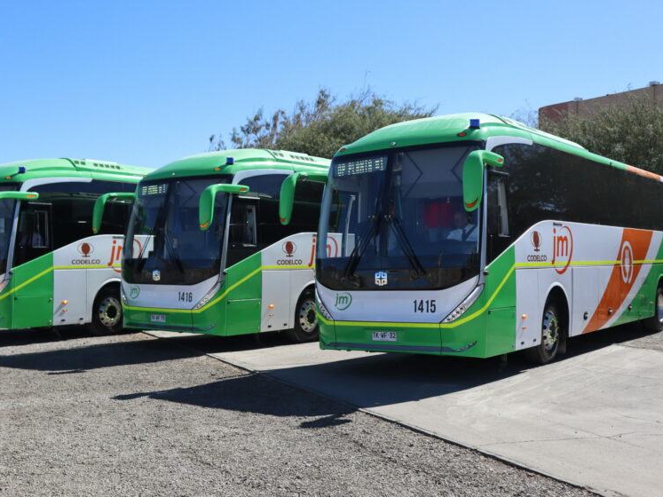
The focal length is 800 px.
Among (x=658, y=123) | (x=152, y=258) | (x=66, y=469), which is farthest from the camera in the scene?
(x=658, y=123)

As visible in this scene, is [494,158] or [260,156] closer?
[494,158]

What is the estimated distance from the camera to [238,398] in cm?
925

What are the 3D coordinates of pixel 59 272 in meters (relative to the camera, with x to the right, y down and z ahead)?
(-5.23, 0.47, 15.34)

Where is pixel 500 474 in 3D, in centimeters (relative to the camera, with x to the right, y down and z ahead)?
(126, 169, 597)

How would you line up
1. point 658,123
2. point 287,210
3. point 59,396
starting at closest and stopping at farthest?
1. point 59,396
2. point 287,210
3. point 658,123

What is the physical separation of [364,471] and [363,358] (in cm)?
702

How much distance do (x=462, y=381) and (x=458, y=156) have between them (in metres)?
2.94

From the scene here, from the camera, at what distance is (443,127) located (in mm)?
10202

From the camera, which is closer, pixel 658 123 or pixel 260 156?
pixel 260 156

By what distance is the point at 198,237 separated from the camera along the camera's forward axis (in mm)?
13189

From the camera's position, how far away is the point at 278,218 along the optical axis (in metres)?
14.4

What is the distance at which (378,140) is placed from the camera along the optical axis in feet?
34.5

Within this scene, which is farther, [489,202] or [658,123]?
[658,123]

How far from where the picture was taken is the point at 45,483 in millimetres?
5782

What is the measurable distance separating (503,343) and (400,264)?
66.6 inches

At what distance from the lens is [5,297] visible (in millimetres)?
14433

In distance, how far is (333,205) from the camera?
35.2 feet

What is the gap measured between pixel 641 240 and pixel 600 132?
9900 millimetres

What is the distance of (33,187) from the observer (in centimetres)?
1511

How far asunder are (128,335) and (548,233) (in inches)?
367

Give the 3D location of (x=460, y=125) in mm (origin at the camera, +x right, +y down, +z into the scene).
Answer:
(1635, -1561, 10108)

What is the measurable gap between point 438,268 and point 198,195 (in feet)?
17.3
